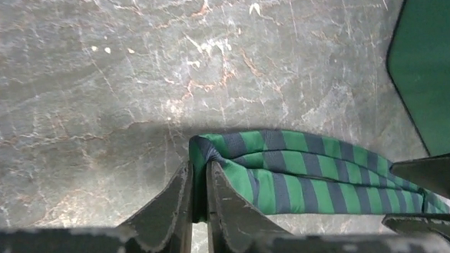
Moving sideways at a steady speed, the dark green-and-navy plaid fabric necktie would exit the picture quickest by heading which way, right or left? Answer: right
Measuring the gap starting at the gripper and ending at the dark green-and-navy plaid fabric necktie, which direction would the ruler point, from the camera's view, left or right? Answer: right
